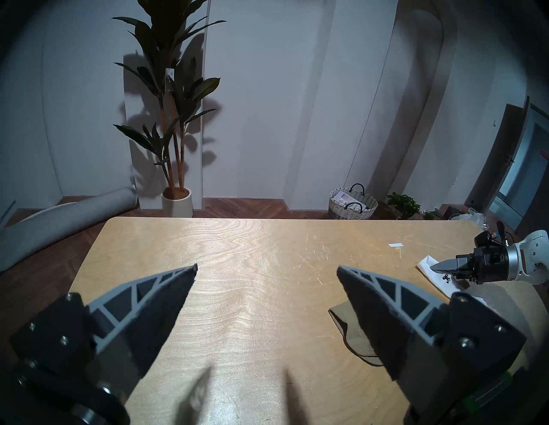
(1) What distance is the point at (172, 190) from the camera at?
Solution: Approximately 1.51 m.
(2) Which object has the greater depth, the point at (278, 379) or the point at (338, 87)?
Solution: The point at (338, 87).
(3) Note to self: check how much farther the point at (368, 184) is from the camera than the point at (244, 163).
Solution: Approximately 0.44 m.
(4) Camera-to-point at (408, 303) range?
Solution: Approximately 0.07 m.
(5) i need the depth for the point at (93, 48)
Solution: Approximately 1.06 m.
